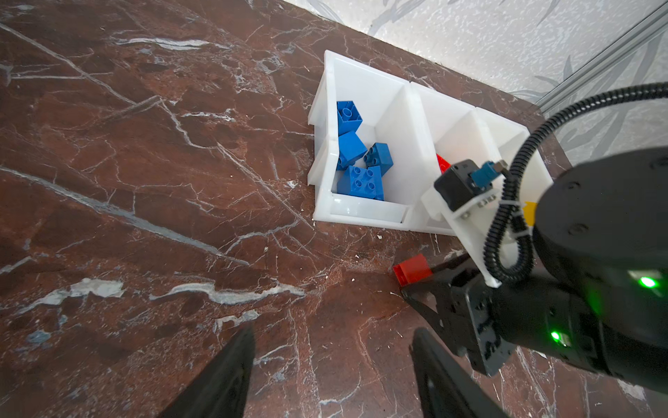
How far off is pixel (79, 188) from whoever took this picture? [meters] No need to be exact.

0.20

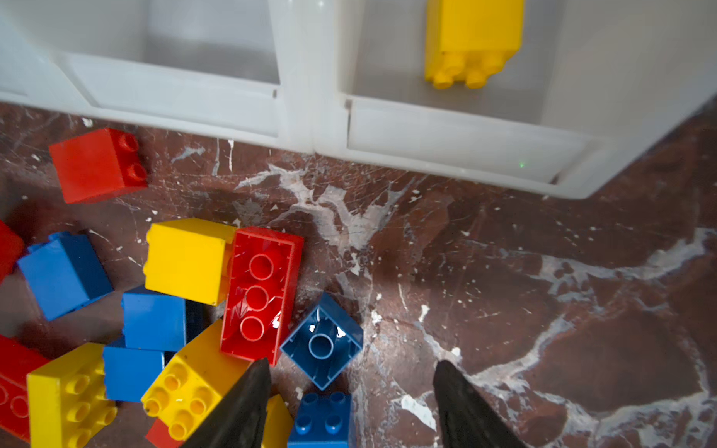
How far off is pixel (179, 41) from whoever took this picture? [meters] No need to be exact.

0.14

